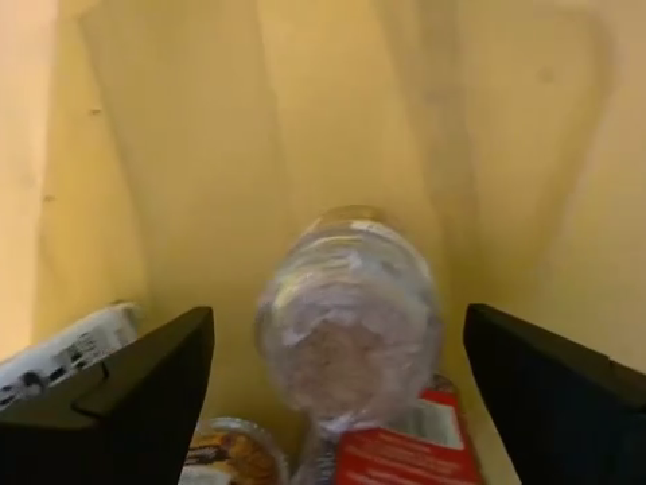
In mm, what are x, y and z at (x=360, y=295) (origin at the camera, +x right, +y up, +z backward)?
(7, -10, -81)

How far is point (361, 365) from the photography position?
3.34 inches

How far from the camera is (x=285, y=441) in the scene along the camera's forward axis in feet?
0.515

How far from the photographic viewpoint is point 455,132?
0.130 m

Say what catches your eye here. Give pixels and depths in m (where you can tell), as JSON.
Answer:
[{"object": "white packet", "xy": [42, 371], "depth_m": 0.101}, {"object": "small clear plastic bottle", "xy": [349, 324]}]

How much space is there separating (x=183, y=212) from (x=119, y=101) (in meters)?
0.041

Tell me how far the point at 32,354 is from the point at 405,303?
9.0 cm

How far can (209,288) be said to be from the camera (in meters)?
0.148

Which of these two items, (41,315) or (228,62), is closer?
(228,62)

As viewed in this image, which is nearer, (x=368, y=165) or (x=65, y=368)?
(x=65, y=368)

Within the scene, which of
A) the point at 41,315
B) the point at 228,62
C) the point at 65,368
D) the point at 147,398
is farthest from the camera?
the point at 41,315

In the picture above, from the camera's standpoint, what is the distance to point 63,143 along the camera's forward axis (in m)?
0.143

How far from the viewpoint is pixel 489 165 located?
0.429 ft

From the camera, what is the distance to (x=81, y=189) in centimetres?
14.6

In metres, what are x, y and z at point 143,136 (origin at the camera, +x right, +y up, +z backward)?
(-0.059, 0.035, -0.140)

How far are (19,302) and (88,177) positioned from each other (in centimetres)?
5.8

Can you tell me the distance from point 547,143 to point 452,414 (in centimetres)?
8.0

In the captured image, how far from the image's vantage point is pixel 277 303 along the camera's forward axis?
84 mm
